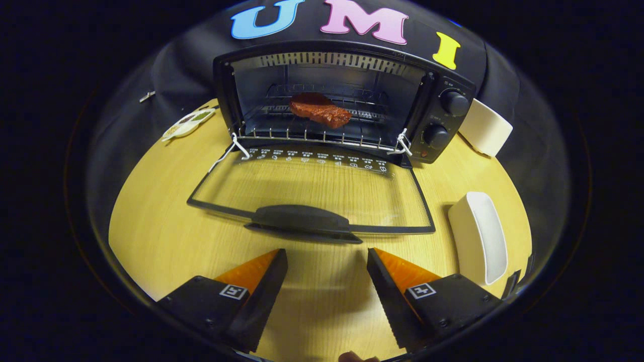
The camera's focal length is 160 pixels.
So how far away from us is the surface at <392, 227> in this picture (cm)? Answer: approximately 15 cm
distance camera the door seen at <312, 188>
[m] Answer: approximately 0.21 m
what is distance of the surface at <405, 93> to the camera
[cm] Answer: approximately 17 cm
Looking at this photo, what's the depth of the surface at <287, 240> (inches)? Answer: approximately 7 in
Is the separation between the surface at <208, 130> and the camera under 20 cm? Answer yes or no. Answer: no
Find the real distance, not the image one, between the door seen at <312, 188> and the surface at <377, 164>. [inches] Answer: approximately 4 in
